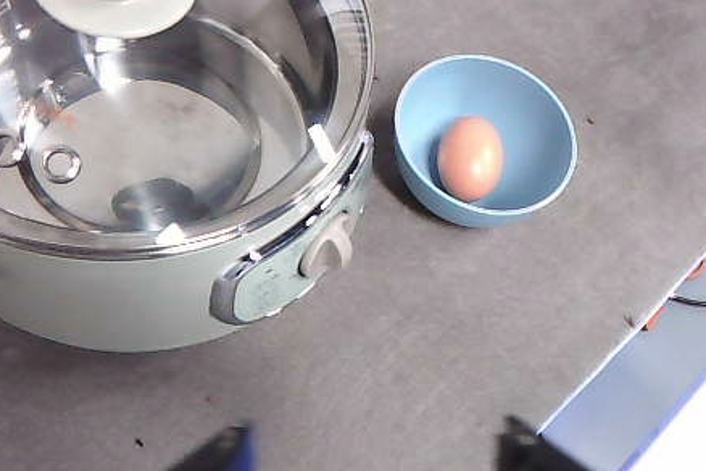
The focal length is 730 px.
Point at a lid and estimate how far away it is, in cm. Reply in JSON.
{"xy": [53, 136], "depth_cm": 43.5}
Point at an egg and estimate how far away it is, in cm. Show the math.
Location: (469, 160)
Opposite edges: (437, 158), (503, 158)
Size in the image = 503 - 437 = 66 px
Physical size ~ 4.3 cm
Depth = focal length * physical size / size in the image = 730 * 4.3 / 66 = 47.6 cm
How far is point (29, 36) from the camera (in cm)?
39.2
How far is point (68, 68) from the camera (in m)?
0.423
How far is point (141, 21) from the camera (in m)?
0.312
